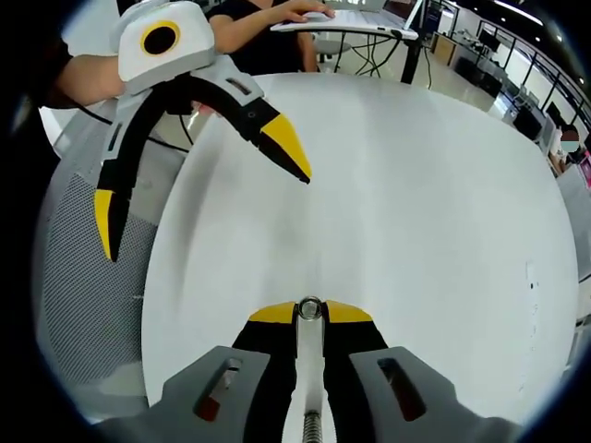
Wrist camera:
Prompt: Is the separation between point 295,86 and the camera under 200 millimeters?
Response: nope

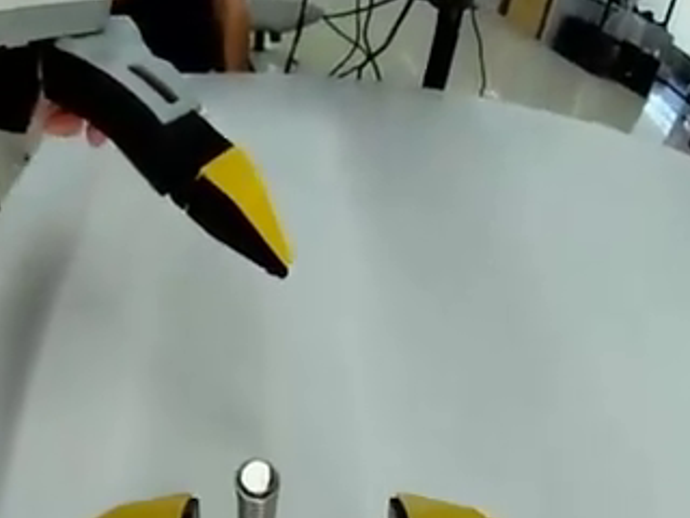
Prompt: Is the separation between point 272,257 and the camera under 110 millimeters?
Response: nope

